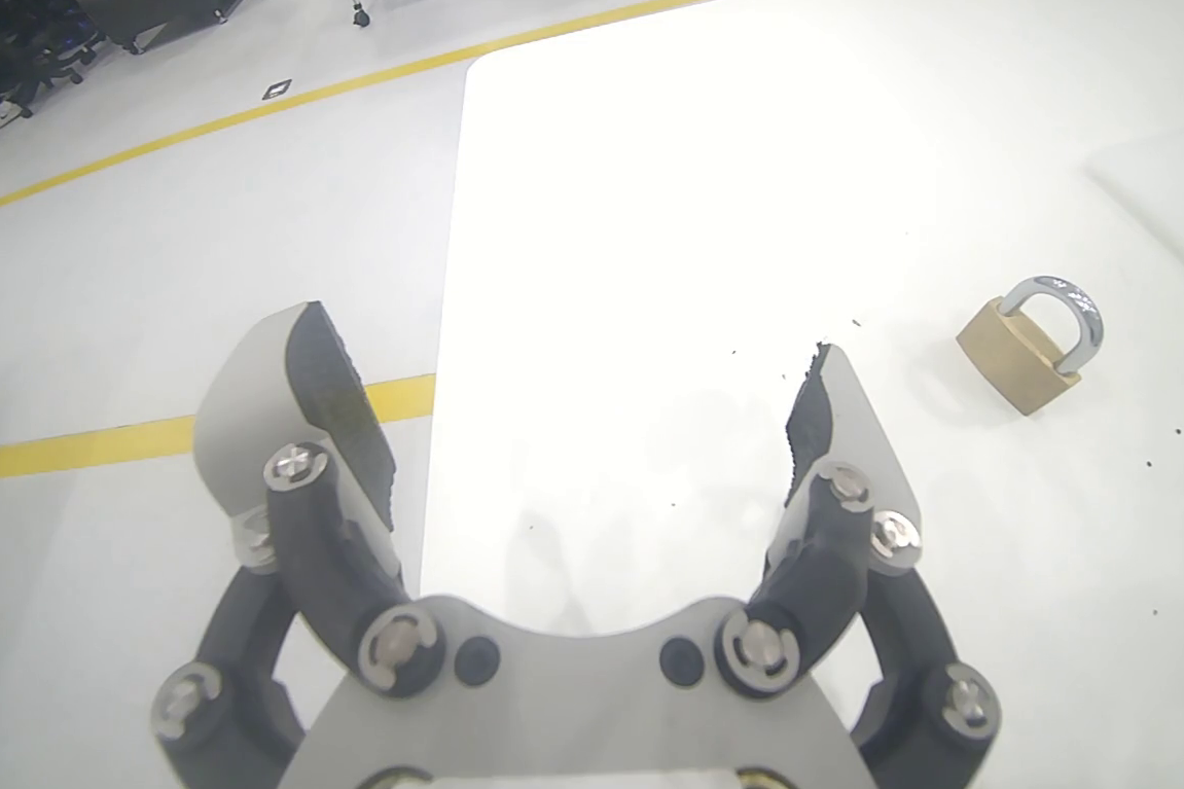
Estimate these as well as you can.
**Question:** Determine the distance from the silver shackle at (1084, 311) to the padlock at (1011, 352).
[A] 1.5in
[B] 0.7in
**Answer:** [A] 1.5in

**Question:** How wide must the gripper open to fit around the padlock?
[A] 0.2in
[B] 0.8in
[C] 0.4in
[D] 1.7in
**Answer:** [D] 1.7in

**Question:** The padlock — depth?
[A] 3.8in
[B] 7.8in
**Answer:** [B] 7.8in

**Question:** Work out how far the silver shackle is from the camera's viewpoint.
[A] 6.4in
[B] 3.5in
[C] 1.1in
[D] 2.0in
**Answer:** [A] 6.4in

